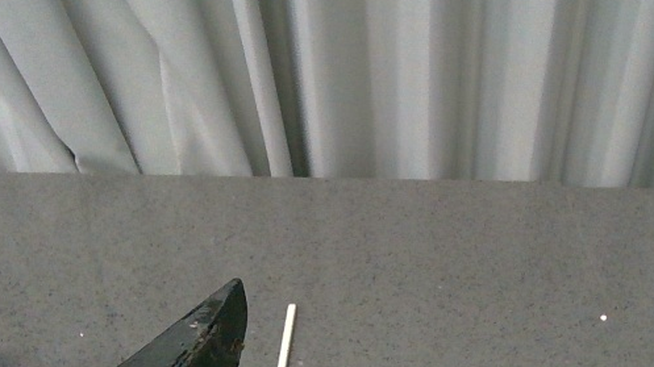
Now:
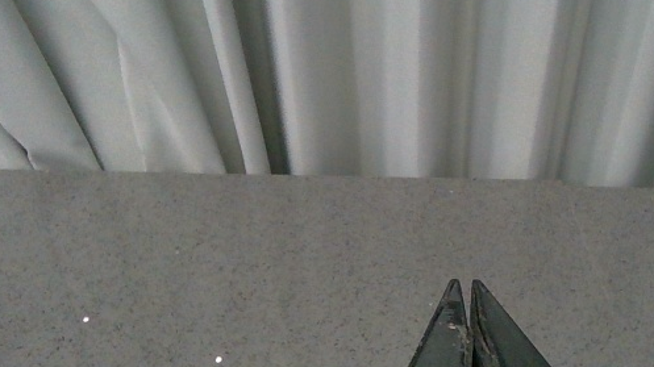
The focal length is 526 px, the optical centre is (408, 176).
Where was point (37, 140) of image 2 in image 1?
[84, 145]
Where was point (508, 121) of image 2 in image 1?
[511, 127]
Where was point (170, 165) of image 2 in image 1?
[202, 169]
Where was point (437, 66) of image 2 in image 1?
[445, 76]
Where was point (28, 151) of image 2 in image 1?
[76, 156]
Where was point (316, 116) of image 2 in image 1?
[335, 122]
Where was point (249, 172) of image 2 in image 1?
[274, 175]
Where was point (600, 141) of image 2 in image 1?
[596, 145]
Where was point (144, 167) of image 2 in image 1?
[178, 171]
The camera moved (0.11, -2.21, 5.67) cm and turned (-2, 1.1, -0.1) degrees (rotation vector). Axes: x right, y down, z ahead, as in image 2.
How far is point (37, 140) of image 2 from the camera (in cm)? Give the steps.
Same point in image 1: (84, 145)
Lens distortion: small
Without the rotation = (84, 145) rotated by (2, -1.1, 0.1) degrees = (69, 125)
Parallax in x = 69 − 37 = 32 px
Pixels from centre = 69 − 408 = -339 px
Depth = (focal length × move right − pixels from centre × move ahead) ÷ parallax = (526 × 0.11 − (-339) × 5.67) ÷ 32 = (57.86 − (-1922.13)) ÷ 32 = 1979.99 ÷ 32 = 61.9 cm
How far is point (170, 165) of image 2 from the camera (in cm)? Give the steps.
Same point in image 1: (202, 169)
Lens distortion: small
Without the rotation = (202, 169) rotated by (2, -1.1, 0.1) degrees = (190, 150)
Parallax in x = 190 − 170 = 20 px
Pixels from centre = 190 − 408 = -218 px
Depth = (focal length × move right − pixels from centre × move ahead) ÷ parallax = (526 × 0.11 − (-218) × 5.67) ÷ 20 = (57.86 − (-1236.06)) ÷ 20 = 1293.92 ÷ 20 = 64.7 cm
